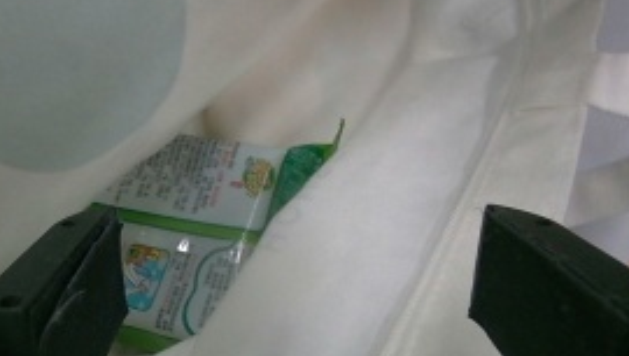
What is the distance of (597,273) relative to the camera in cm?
7.9

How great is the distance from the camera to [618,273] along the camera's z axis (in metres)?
0.079

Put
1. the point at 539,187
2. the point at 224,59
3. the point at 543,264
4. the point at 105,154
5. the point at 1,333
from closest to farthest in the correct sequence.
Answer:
the point at 1,333, the point at 543,264, the point at 539,187, the point at 105,154, the point at 224,59

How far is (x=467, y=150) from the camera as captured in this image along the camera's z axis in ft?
0.635

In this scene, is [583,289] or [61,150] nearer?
[583,289]

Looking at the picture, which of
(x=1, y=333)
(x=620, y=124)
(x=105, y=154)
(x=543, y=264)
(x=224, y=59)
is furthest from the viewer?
(x=620, y=124)

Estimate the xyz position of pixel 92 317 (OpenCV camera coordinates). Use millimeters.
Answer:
(-36, 22, 76)

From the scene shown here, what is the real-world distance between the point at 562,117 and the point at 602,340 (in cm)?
13.1

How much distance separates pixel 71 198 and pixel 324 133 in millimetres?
126

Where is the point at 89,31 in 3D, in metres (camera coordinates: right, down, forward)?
(-0.080, -0.052, 0.174)

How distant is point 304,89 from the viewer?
0.274m

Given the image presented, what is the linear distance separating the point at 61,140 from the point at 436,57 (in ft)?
0.571

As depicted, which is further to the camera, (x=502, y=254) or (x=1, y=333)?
(x=502, y=254)

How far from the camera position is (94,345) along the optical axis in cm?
7.8

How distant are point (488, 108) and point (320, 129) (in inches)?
3.28

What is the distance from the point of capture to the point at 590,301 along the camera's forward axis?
7.5 centimetres

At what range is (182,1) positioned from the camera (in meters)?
0.203

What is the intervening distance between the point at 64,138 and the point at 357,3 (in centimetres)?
18.2

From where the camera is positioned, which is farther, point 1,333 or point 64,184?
point 64,184

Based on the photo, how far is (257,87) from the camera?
265mm

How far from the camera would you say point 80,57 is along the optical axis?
0.174m

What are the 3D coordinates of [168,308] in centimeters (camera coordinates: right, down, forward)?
(-5.9, 5.2, 19.6)

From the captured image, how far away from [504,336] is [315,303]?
0.067 metres
